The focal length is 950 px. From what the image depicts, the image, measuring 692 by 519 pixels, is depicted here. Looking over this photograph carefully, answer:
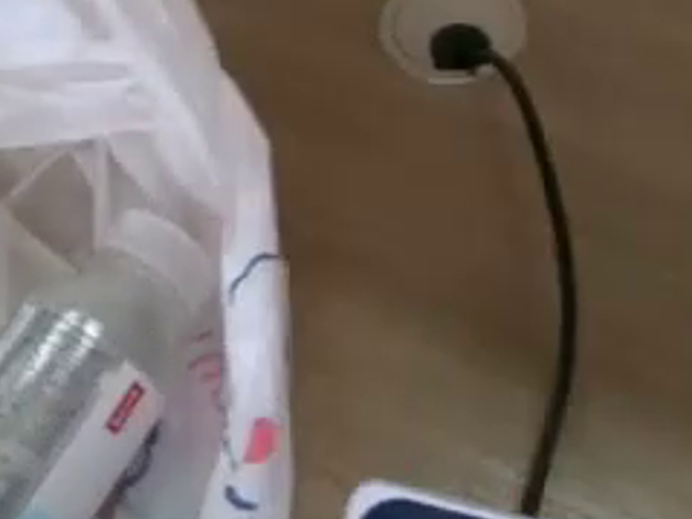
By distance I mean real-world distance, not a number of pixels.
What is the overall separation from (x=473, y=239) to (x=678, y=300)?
0.07 metres

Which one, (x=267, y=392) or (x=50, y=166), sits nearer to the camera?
(x=267, y=392)

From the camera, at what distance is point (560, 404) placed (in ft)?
0.96

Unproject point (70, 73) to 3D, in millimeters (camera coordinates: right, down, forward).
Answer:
(-90, -60, 303)

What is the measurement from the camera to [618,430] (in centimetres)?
29.1

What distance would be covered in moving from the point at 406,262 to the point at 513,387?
58mm

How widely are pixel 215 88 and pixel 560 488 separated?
0.15 m

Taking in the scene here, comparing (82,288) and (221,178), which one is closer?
(221,178)

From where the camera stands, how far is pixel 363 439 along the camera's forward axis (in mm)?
295

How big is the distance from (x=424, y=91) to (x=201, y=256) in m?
0.12

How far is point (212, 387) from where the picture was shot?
0.29m

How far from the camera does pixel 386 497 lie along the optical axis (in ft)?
0.74

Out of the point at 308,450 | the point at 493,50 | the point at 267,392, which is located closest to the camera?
the point at 267,392

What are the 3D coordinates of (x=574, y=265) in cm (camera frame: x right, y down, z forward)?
(7.3, 0.2, 31.4)

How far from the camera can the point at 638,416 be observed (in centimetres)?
29.3

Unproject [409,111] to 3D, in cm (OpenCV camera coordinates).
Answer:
(2.2, -5.5, 36.3)

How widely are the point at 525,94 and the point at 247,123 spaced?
0.13m

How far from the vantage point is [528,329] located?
0.31m

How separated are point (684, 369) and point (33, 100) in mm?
232

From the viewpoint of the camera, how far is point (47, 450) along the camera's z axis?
0.867 feet

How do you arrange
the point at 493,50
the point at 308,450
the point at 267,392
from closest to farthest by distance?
the point at 267,392
the point at 308,450
the point at 493,50

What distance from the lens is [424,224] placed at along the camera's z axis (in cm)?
33.5
